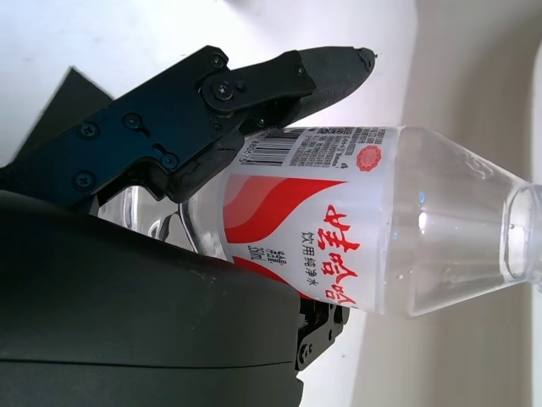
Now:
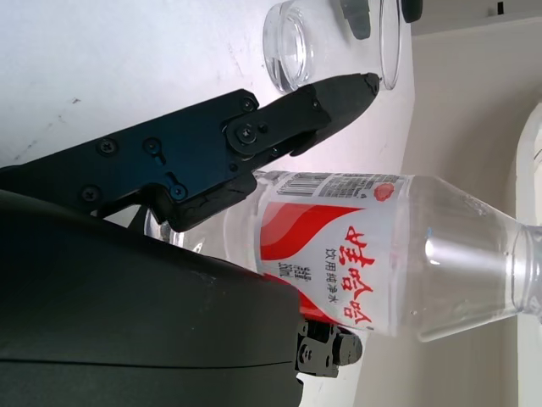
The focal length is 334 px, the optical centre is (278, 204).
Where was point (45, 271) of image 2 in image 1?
on the gripper
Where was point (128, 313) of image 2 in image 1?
on the gripper
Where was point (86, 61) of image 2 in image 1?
out of view
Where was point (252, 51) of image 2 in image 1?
out of view
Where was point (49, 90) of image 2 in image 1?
out of view
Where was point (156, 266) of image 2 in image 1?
on the gripper
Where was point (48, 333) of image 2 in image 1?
on the gripper
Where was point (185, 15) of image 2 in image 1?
out of view
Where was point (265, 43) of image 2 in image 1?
out of view
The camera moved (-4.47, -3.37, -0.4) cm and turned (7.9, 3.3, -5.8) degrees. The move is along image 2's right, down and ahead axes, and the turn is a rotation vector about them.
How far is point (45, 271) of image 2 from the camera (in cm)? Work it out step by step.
Same point in image 1: it moves with the camera, so can't triangulate
Depth ~ 4.7 cm
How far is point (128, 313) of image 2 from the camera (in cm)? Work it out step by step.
Same point in image 1: it moves with the camera, so can't triangulate
Depth ~ 5.5 cm
